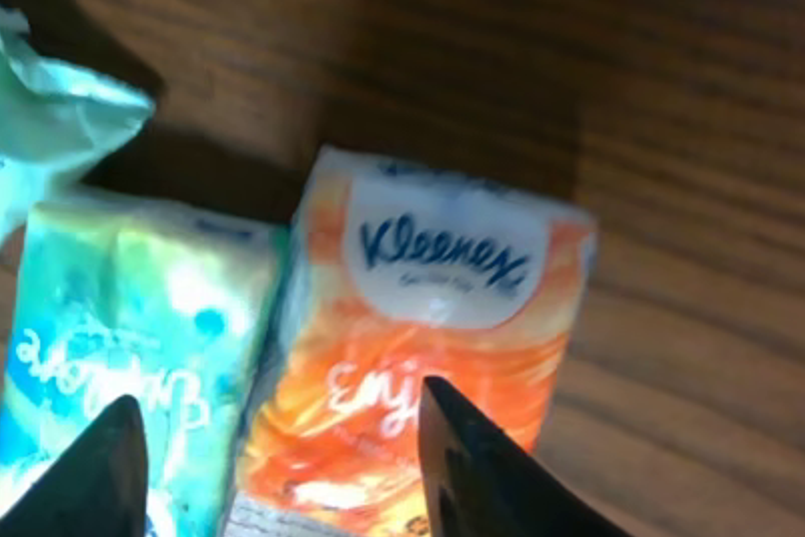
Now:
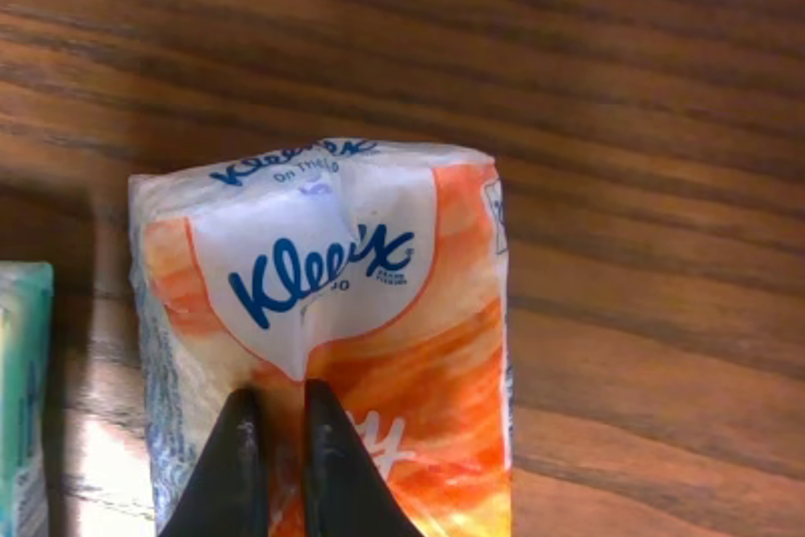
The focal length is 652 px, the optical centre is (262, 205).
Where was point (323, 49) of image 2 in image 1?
[504, 74]
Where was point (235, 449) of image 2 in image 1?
on the gripper
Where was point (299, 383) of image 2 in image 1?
moved
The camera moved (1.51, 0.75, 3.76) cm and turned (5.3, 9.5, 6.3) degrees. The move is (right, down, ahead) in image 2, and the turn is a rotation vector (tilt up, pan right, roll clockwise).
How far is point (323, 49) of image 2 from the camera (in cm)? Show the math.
In image 1: (504, 74)
Lens distortion: small
Corrected for the turn = (504, 74) rotated by (-5.3, -9.5, -6.3) degrees = (373, 122)
Shift in y = 122 − 49 = 73 px
Pixels from centre = 122 − 205 = -83 px
Depth = (focal length × move down − pixels from centre × move ahead) / shift = (652 × 0.75 − (-83) × 3.76) / 73 = (489 − (-312.08)) / 73 = 801.08 / 73 = 11.0 cm
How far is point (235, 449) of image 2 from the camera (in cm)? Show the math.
In image 1: it moves with the camera, so can't triangulate
Estimated depth ≈ 7.5 cm
